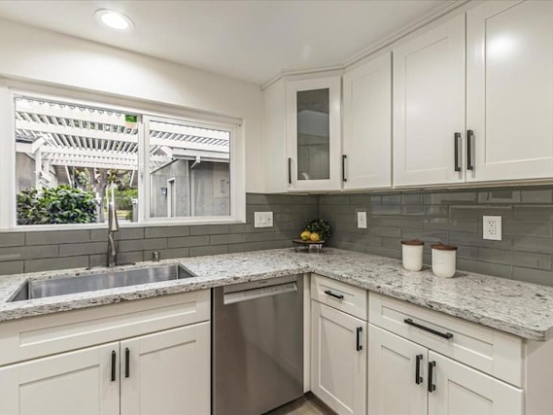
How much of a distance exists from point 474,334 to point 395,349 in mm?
378

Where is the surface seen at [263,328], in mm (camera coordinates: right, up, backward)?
(-71, -680, -1623)

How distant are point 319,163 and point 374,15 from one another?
0.91 meters

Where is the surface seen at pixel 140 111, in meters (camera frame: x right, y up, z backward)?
(-0.91, 0.64, -1.93)

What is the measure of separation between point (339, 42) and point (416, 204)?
1104 millimetres

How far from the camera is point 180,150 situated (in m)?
2.13

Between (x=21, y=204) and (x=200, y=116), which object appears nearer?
(x=21, y=204)

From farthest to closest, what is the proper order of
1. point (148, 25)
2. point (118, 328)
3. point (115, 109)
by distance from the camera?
point (115, 109)
point (148, 25)
point (118, 328)

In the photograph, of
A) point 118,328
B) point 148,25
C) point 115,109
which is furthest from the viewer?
point 115,109

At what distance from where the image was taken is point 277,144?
7.16ft

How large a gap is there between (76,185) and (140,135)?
0.50 metres

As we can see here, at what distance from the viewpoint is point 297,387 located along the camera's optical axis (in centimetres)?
176

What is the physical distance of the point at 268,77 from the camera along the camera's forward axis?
2173 mm

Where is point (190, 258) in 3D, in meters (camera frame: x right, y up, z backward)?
(-0.61, -0.35, -2.03)

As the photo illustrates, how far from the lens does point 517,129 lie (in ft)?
3.81

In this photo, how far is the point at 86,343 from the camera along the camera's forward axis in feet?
3.96

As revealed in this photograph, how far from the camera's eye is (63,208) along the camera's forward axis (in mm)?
1722

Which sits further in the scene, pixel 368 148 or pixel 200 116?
pixel 200 116

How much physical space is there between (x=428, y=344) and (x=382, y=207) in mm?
1063

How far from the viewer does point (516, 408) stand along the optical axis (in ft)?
3.03

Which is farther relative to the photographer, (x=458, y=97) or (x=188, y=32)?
(x=188, y=32)

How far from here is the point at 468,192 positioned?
160 centimetres

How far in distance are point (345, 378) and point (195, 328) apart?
86 cm
